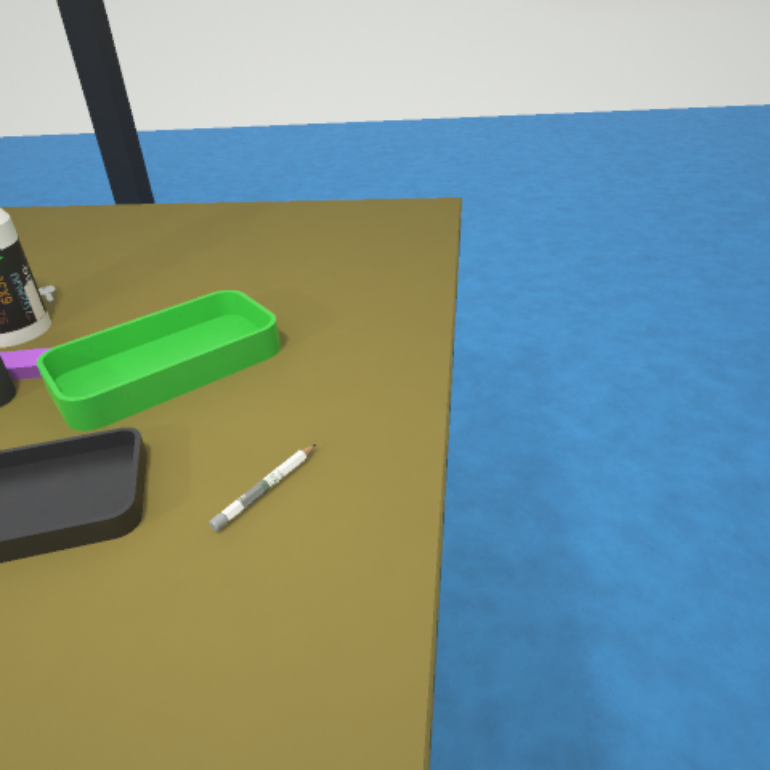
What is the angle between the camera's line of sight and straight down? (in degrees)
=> 56°
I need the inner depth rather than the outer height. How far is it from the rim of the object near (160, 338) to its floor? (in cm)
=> 2.6 centimeters
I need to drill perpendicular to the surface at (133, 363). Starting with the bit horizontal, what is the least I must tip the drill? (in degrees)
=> 90°
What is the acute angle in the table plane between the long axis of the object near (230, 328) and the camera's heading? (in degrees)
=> 54°
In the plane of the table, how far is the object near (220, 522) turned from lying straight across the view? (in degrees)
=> 53°
